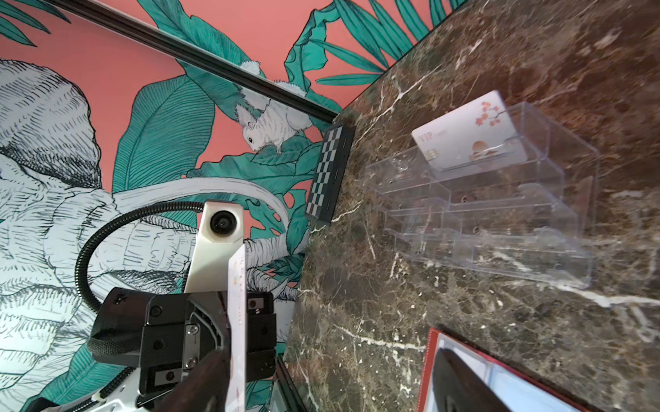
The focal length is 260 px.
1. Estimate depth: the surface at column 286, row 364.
The depth is 28 inches.
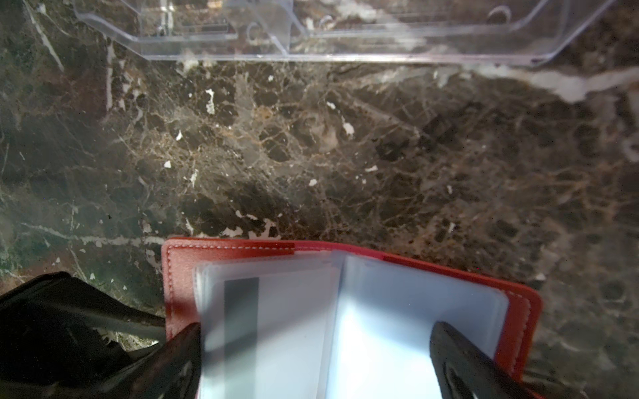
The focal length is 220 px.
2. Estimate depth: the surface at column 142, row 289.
The depth is 7 inches.
